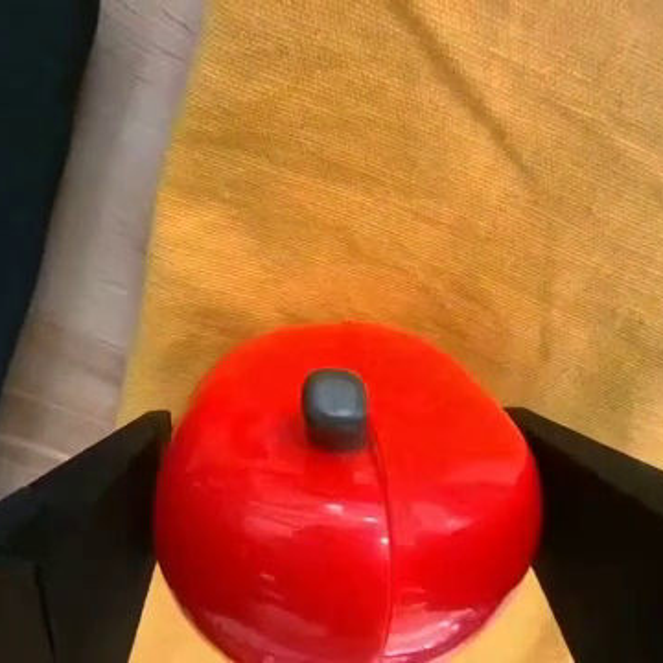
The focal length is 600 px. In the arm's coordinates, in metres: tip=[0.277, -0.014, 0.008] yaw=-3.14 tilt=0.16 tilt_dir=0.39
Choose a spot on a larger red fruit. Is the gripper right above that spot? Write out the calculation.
Larger red fruit: pixel (350, 498)
Spot straight below the gripper: (342, 435)
Offset right in the picture ≈ 0.003 m
Offset up in the picture ≈ 0.013 m, ignoring height (the point only appears below the landing spot because of the viewpoint)
Picture right, in the arm's axes = (cos(yaw), sin(yaw)) = (cos(-3.14), sin(-3.14)) = (-1.000, -0.002)
Picture up, in the arm's axes = (-sin(yaw), cos(yaw)) = (0.002, -1.000)
Move = offset right × picture right + offset up × picture up = 0.003 × (-1.000, -0.002) + 0.013 × (0.002, -1.000) = (-0.003, -0.013) m
Target = tip + move = (0.277, -0.014) + (-0.003, -0.013) = (0.274, -0.027) m
Distance to move = √((-0.003)² + (-0.013)²) = 0.013 m
Lined up (within 0.02 m)? 0.013 < 0.02, so yes
